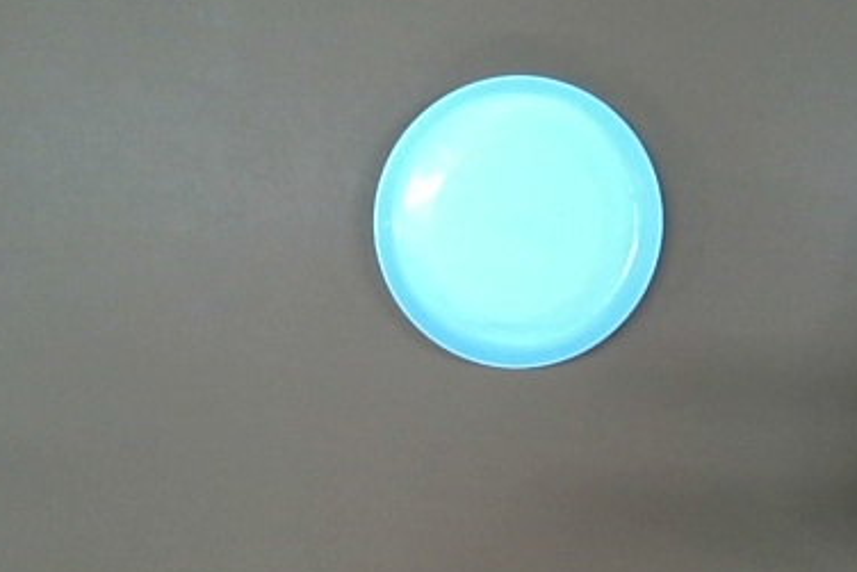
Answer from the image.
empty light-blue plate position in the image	518,219
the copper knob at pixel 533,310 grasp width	No copper knob visible
